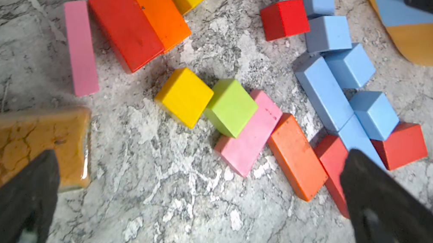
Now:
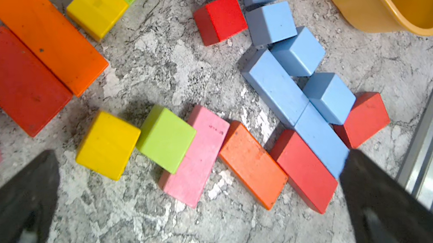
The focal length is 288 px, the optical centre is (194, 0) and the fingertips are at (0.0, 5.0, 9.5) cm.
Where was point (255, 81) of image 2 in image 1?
[308, 82]
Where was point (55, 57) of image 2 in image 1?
[153, 16]
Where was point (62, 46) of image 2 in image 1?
[158, 8]
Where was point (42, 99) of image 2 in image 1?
[143, 44]
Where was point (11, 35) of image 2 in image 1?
out of view
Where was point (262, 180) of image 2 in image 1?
[305, 172]
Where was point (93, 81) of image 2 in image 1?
[177, 44]
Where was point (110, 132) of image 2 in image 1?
[190, 86]
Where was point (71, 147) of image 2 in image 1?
[149, 96]
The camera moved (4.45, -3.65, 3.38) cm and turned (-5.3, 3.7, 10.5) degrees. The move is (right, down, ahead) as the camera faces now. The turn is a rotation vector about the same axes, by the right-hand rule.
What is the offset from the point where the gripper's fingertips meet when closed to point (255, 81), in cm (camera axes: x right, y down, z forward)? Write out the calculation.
Match in image 1: (308, 82)
Lens distortion: small
Corrected for the turn = (308, 82) rotated by (5.3, -3.7, -10.5) degrees = (295, 33)
Parallax in y = 33 - 81 = -48 px
Pixels from centre = 33 - 0 = 33 px
Depth = (focal length * move down - pixels from centre * move ahead) / parallax = (288 * (-3.65) - 33 * 3.38) / (-48) = (-1051.2 - 111.54) / (-48) = -1162.74 / (-48) = 24.2 cm
Right of the camera: about 5.1 cm
Down from the camera: about 6.4 cm
Offset = (right, down, depth) - fingertips = (5.1, 6.4, 24.2) - (0.0, 5.0, 9.5) = (5.1, 1.4, 14.7) cm
If I closed now, would that point be between the fingertips? no
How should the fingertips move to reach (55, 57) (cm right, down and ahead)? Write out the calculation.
Match in image 1: (153, 16)
Lens distortion: small
Corrected for the turn = (153, 16) rotated by (5.3, -3.7, -10.5) degrees = (135, -2)
Parallax in x = 135 - 55 = 80 px
Pixels from centre = 135 - 194 = -59 px
Depth = (focal length * move right - pixels from centre * move ahead) / parallax = (288 * 4.45 - (-59) * 3.38) / 80 = (1281.6 - (-199.42)) / 80 = 1481.02 / 80 = 18.5 cm
Right of the camera: about -9.0 cm
Down from the camera: about 3.5 cm
Offset = (right, down, depth) - fingertips = (-9.0, 3.5, 18.5) - (0.0, 5.0, 9.5) = (-9.0, -1.5, 9.0) cm
If I closed now, would that point be between the fingertips? no
